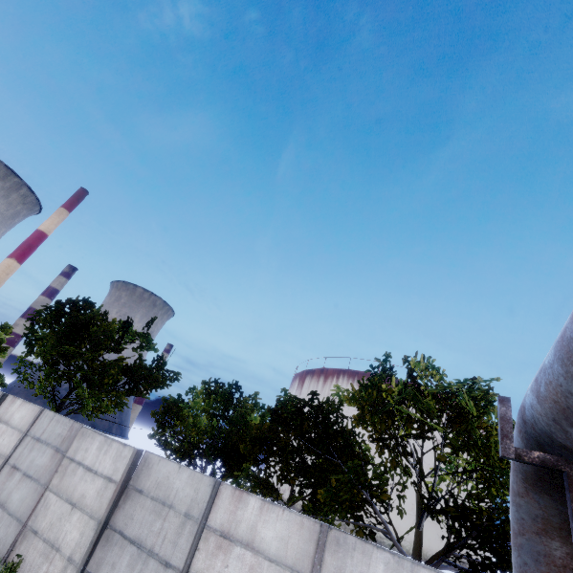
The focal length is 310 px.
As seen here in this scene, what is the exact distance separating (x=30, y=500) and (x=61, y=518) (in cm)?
184

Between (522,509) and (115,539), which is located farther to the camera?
(115,539)

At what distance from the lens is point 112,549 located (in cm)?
774

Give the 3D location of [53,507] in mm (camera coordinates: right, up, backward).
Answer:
(-6817, -6497, -9003)

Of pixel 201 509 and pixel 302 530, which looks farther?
pixel 201 509

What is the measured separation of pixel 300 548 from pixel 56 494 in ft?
25.5

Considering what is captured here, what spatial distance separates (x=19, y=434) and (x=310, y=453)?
1085 centimetres

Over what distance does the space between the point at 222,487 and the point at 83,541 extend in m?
4.08

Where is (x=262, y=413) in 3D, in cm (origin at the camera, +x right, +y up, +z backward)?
(-134, -731, -1738)

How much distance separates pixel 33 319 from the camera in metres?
15.4

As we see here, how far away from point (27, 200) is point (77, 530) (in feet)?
313

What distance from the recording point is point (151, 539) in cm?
752

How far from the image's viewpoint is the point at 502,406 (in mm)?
2013

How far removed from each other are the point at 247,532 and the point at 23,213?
3986 inches

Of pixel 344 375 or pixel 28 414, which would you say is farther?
pixel 344 375

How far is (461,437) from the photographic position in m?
7.68

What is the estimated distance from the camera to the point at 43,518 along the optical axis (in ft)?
29.3

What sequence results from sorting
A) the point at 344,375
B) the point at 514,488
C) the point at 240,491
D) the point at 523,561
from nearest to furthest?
the point at 523,561, the point at 514,488, the point at 240,491, the point at 344,375

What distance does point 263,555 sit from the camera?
255 inches

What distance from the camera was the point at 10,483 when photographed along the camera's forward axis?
1030 cm

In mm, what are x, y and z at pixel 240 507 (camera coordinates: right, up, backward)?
(-1080, -5276, -7213)

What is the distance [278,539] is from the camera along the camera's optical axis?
6.55 m

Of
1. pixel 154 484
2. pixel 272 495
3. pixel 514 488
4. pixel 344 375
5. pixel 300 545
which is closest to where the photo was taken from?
pixel 514 488
